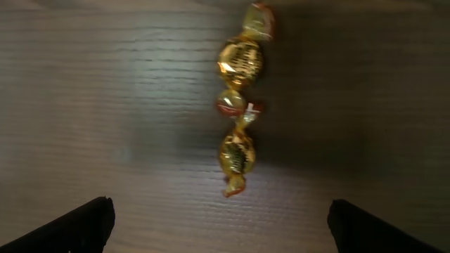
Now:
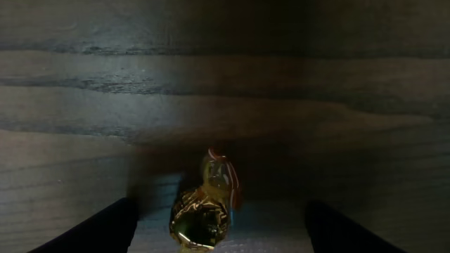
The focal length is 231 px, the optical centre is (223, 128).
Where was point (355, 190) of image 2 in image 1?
[361, 67]
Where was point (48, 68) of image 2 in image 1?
out of view
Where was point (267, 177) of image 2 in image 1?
[292, 44]
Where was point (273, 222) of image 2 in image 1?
[291, 87]
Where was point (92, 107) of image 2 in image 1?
out of view
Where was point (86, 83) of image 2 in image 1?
out of view
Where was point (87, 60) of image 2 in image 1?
out of view
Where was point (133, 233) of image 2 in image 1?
on the gripper
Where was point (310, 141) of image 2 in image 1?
[330, 16]
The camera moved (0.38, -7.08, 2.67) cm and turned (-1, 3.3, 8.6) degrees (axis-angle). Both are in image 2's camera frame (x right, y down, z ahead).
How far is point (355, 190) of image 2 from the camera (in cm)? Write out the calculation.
In image 1: (361, 67)
Lens distortion: small
Without the rotation = (361, 67) rotated by (1, -3.3, -8.6) degrees = (334, 46)
Parallax in y = 46 − 190 = -144 px
Pixels from centre = 46 − 128 = -82 px
Depth = (focal length × move down − pixels from centre × move ahead) / parallax = (231 × (-7.08) − (-82) × 2.67) / (-144) = (-1635.48 − (-218.94)) / (-144) = -1416.54 / (-144) = 9.8 cm
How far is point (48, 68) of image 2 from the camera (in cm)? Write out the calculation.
In image 1: out of view, so can't triangulate
Depth ≈ 7.9 cm
